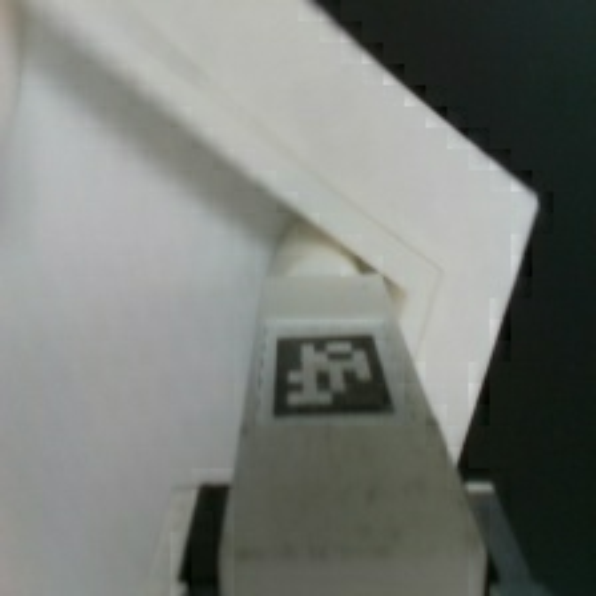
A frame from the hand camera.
What's the range from the camera to the surface at (x=256, y=139)? No need to be exact. Answer in a sentence.
Answer: The camera sees the surface at (x=256, y=139) at a depth of 11 centimetres.
Determine whether the surface at (x=440, y=190) or the surface at (x=187, y=299) is closer to the camera. Answer in a sentence.
Answer: Out of the surface at (x=440, y=190) and the surface at (x=187, y=299), closest to the camera is the surface at (x=440, y=190).
How far away from the viewer does the surface at (x=568, y=320) sit? No need to be exact. Answer in a sentence.
Answer: Relative to the camera, the surface at (x=568, y=320) sits at a depth of 16 centimetres.
the depth at the surface at (x=246, y=121)? No need to be exact. Answer in a sentence.
Answer: The surface at (x=246, y=121) sits 11 centimetres from the camera.
What's the depth to the surface at (x=179, y=283)? No need to be exact. Answer in a sentence.
Answer: The distance between the camera and the surface at (x=179, y=283) comes out to 14 centimetres.
Say the depth of the surface at (x=166, y=251). No need to be exact. Answer in a sentence.
Answer: Measured from the camera, the surface at (x=166, y=251) is 14 centimetres away.
